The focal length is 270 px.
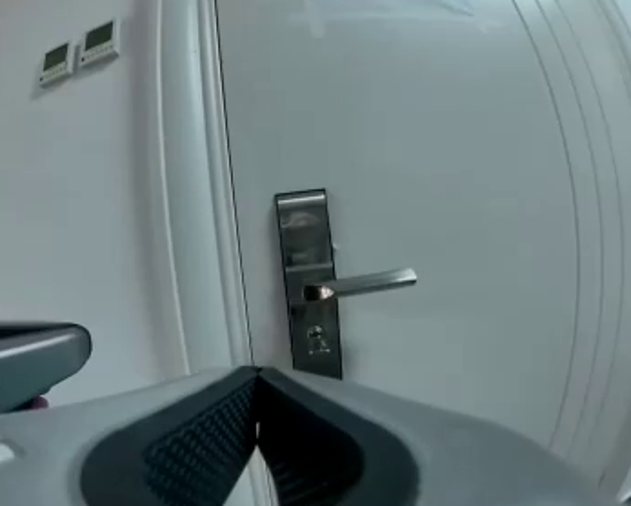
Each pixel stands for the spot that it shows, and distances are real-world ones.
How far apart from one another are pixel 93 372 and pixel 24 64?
0.656 meters

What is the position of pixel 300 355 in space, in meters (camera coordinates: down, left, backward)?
(0.144, 0.017, -0.380)

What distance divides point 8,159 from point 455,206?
2.652 ft

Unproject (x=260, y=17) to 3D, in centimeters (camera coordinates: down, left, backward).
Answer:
(-37.3, 7.1, -34.2)

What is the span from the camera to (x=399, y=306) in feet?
1.277

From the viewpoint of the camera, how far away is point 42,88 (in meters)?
0.309

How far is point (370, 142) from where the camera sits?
0.369 meters

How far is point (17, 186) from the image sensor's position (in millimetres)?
323

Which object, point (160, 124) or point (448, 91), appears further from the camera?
point (448, 91)

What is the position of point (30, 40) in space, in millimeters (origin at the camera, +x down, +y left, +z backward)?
(-459, 599, -291)

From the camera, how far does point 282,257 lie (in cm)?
36.8

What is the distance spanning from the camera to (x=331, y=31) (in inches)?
13.84

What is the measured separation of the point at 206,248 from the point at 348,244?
0.194 m

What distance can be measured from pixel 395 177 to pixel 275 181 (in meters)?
0.166

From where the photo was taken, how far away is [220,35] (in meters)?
0.340

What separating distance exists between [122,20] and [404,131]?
0.523 metres

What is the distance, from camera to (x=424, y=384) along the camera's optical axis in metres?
0.402

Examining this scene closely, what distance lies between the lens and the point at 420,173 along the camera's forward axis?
37.7cm

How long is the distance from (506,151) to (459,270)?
0.197 meters
